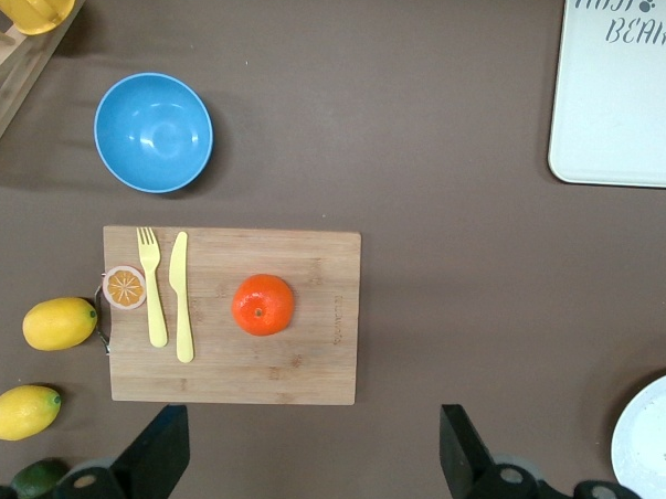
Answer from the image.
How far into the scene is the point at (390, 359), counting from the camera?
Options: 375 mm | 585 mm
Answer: 585 mm
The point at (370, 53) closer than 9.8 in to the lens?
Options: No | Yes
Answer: No
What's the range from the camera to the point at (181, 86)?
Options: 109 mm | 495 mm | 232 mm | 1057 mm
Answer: 495 mm
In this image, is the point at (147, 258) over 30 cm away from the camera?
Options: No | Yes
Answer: Yes
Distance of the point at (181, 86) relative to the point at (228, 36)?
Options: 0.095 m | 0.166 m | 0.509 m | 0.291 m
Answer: 0.095 m
